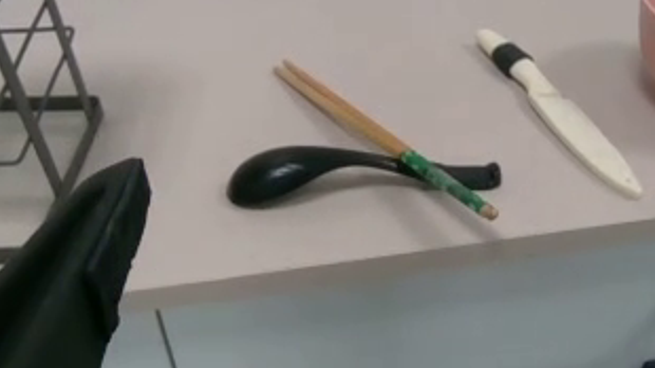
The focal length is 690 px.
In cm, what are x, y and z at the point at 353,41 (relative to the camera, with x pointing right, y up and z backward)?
(2.3, 11.5, -57.5)

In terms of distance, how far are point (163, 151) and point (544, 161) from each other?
247 mm

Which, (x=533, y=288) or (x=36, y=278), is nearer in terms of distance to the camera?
(x=36, y=278)

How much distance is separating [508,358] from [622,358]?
0.101 m

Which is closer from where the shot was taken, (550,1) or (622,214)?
(622,214)

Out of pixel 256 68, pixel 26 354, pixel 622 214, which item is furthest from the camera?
pixel 256 68

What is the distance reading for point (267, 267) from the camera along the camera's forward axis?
378 millimetres

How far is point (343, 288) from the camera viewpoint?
0.405 metres

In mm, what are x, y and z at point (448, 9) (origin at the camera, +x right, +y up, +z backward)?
(108, 153, -617)

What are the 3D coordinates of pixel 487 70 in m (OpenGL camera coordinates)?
(0.123, 0.086, -0.533)

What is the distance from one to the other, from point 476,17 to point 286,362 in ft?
1.111

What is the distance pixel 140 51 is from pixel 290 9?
5.39 inches

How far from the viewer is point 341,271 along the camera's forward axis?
0.380 meters

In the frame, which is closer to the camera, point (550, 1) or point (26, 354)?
point (26, 354)

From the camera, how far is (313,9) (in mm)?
623

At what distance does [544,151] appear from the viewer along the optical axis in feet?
1.478

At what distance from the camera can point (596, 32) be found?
578 millimetres

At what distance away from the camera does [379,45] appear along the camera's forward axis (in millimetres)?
567

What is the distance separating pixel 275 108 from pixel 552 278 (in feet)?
0.725

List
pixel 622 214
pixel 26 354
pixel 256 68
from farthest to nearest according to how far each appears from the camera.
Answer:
pixel 256 68
pixel 622 214
pixel 26 354

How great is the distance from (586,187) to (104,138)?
0.315 metres

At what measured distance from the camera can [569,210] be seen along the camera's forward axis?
0.405 meters

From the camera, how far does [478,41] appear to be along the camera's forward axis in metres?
0.557
